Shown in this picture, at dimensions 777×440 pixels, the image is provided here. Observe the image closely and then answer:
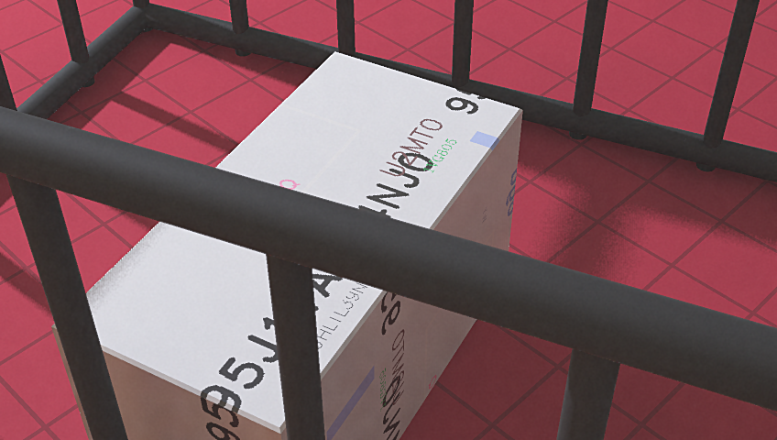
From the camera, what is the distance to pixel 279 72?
444mm

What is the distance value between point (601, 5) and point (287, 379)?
23.3 cm

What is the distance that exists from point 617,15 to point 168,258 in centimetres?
28.3

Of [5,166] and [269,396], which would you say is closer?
[5,166]

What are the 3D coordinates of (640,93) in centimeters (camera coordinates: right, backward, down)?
(10.3, -43.1, -5.1)

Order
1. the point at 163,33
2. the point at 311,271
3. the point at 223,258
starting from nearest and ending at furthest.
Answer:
the point at 311,271 < the point at 223,258 < the point at 163,33

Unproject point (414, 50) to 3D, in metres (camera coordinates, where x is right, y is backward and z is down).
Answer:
(0.011, -0.455, -0.073)

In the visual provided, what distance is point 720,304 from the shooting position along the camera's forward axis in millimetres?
346

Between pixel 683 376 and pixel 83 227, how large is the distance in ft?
0.91

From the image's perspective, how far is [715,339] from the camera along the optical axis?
0.14 metres

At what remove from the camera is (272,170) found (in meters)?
0.29

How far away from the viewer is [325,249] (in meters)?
0.15

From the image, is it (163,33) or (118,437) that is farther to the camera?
(163,33)

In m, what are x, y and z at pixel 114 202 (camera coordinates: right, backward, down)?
(-0.043, -0.166, -0.003)

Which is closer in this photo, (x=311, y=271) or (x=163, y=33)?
(x=311, y=271)

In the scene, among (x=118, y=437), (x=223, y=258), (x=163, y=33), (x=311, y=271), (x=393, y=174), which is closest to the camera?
(x=311, y=271)

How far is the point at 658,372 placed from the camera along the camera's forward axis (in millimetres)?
142

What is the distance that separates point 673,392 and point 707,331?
0.625 ft

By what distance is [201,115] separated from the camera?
1.386 ft

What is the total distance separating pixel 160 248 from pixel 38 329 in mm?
96

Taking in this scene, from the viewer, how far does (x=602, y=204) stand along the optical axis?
0.38m

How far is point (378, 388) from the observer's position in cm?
27.4

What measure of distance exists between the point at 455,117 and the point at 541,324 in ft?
0.55
